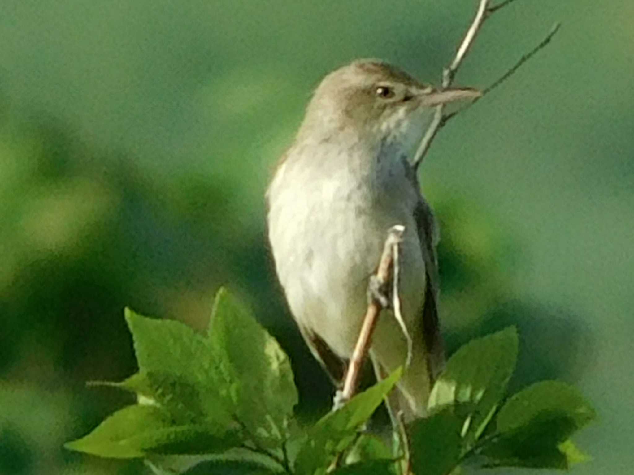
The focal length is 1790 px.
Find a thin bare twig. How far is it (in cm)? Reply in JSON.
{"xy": [371, 314], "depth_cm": 64.9}
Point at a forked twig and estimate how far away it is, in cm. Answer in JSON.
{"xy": [508, 72], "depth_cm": 67.9}
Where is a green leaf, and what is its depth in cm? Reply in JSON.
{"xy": [151, 435], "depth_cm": 59.0}
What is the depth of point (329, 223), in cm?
101.2
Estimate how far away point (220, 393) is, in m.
0.593
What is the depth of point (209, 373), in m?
0.595
